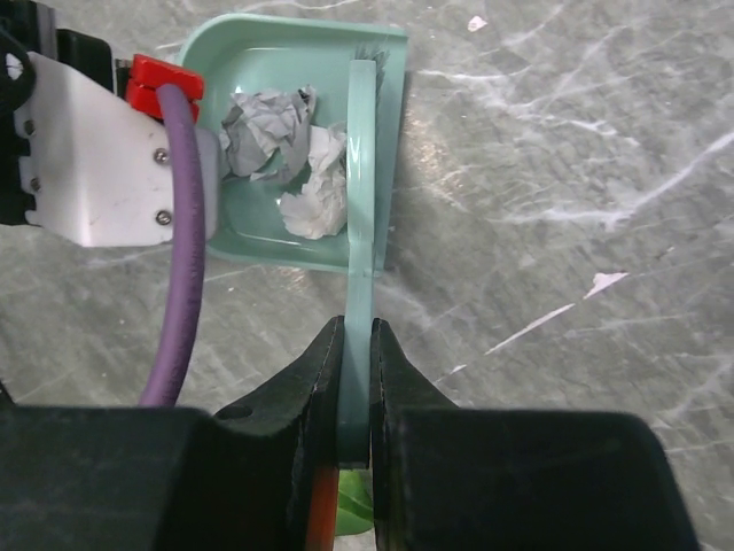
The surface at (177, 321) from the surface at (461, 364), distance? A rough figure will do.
224 millimetres
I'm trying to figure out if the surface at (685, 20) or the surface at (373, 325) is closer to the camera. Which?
the surface at (373, 325)
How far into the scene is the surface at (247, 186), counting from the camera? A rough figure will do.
294 millimetres
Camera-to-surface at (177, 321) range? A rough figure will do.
102 millimetres
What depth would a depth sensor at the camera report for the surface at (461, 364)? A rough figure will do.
295 millimetres
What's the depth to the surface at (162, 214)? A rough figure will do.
150 millimetres
